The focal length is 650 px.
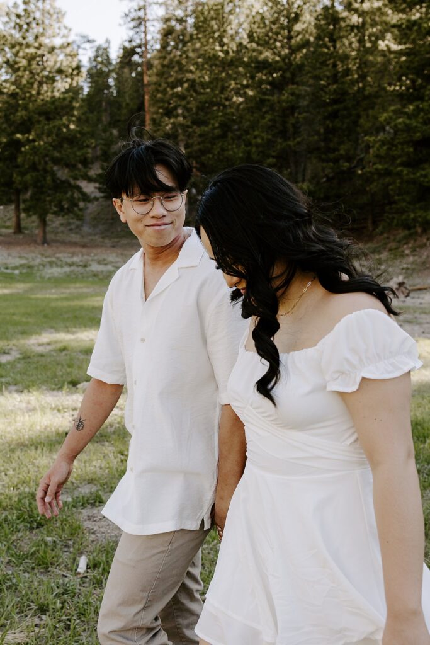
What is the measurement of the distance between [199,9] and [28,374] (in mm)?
29933

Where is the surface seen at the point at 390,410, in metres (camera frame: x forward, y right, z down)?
(1.41, 0.38, 0.19)

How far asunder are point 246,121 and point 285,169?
3023mm

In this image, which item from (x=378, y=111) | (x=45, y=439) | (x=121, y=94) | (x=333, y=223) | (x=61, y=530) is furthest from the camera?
(x=121, y=94)

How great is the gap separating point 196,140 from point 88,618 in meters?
32.0

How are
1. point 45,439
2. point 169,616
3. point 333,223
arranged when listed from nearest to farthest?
1. point 333,223
2. point 169,616
3. point 45,439

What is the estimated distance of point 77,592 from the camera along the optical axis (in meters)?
3.30

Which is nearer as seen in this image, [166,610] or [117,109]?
[166,610]

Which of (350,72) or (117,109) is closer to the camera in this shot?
(350,72)

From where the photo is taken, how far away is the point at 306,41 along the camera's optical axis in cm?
2919

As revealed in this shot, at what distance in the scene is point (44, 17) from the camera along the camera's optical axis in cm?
3206

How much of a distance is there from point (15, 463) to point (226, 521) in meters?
3.56

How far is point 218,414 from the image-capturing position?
219 cm

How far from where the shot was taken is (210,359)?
2172 millimetres

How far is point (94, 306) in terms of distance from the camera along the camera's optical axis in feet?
49.2

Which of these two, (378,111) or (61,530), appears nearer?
(61,530)

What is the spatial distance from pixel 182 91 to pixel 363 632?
3402 centimetres

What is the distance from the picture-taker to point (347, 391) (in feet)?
4.71

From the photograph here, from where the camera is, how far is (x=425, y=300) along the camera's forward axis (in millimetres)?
16109

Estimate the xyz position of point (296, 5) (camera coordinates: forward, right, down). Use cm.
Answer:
(2903, 363, -1416)

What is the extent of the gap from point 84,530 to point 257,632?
2540 mm

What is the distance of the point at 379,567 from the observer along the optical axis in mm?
1510

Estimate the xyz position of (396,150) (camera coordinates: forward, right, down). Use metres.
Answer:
(24.39, 6.83, -6.46)
